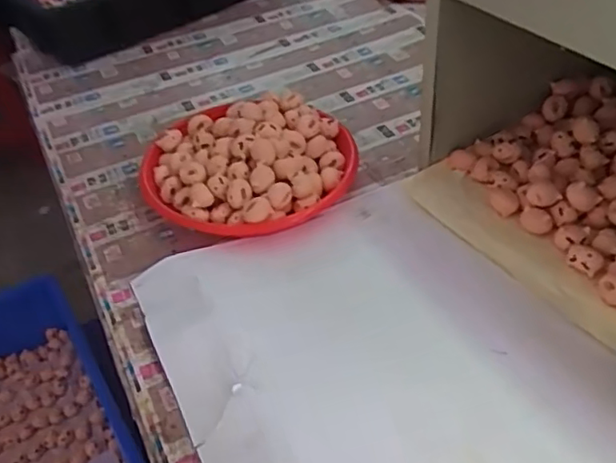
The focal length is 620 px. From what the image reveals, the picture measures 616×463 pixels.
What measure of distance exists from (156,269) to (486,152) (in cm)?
36.5

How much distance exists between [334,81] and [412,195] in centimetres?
28.6

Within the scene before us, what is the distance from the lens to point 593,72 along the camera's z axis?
2.280 feet

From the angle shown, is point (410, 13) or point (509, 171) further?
point (410, 13)

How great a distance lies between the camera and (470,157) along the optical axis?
668 mm

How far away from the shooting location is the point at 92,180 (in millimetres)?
750

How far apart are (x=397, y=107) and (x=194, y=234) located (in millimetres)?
342

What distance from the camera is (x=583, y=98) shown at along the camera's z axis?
0.70m

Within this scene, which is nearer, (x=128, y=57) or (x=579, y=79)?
(x=579, y=79)

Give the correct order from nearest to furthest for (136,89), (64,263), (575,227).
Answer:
(575,227), (136,89), (64,263)

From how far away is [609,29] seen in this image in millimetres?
645

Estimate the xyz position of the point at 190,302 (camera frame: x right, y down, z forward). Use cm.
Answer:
(-10.7, 6.5, 56.6)

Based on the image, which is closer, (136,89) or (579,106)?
(579,106)

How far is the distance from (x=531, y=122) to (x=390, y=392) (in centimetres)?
36.8

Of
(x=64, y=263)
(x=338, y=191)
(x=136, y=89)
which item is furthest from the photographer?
(x=64, y=263)

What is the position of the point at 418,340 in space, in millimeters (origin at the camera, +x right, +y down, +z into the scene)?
(96, 94, 537)

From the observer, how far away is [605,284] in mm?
527

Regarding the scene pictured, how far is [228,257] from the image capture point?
0.61 metres

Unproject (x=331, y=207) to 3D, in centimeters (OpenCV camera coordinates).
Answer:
(2.5, -2.5, 65.5)

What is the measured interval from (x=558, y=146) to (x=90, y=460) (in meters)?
0.89

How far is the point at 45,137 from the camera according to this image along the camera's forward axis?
2.726 ft

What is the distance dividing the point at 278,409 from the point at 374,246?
7.66 inches

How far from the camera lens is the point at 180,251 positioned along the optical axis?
0.63 m
